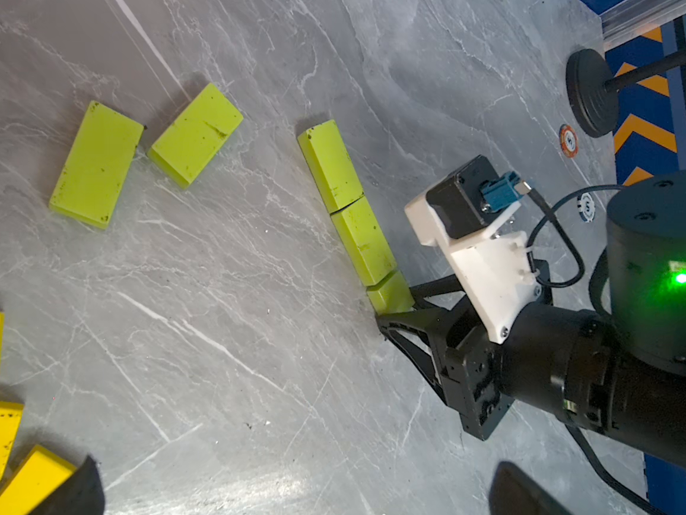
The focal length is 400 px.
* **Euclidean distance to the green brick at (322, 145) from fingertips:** 9.5 inches
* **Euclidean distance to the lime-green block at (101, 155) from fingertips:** 7.7 inches
